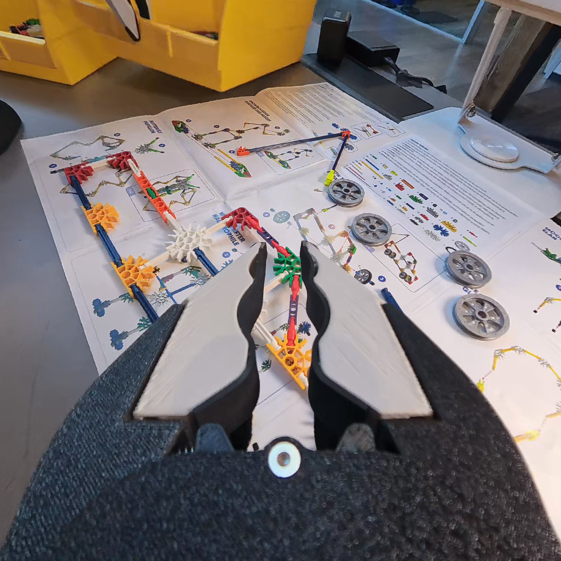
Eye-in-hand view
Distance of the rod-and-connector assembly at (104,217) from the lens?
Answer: 25.1 cm
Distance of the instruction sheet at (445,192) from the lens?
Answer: 32.1 cm
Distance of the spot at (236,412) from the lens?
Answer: 7.2 cm
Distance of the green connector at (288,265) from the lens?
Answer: 22.8 cm
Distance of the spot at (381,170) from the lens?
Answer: 33.7 cm
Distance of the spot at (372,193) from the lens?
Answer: 30.8 cm
